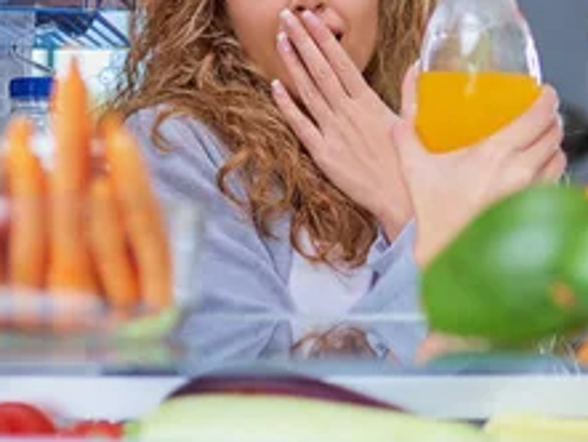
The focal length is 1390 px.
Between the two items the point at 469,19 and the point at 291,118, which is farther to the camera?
the point at 291,118

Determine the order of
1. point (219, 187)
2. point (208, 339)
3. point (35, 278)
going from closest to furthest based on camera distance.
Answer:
point (35, 278) → point (208, 339) → point (219, 187)

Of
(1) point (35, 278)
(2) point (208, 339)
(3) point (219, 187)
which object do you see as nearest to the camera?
(1) point (35, 278)

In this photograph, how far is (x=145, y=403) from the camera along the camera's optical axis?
1.16 m

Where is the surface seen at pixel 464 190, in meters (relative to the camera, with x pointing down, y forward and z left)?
(-0.03, 1.17, -0.14)

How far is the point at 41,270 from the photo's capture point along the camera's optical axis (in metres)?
0.81

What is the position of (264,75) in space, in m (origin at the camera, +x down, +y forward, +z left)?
(-0.22, 2.07, 0.04)

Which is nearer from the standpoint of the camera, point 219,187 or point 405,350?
point 405,350

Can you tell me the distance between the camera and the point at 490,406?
46.2 inches

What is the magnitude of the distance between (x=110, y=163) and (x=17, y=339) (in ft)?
0.38

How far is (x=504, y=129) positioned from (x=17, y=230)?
50cm

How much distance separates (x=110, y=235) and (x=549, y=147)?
0.50m

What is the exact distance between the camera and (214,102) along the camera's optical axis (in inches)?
77.6

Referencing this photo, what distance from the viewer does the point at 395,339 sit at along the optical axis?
102 cm

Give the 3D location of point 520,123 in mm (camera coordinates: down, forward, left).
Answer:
(-81, 1148, -188)

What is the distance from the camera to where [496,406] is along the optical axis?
3.86 ft

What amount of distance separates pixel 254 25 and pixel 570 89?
1278 mm

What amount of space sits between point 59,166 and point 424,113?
0.39m

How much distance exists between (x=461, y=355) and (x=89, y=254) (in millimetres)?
230

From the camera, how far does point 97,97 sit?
236cm

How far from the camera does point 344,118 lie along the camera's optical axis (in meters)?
1.93

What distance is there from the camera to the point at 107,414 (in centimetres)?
117
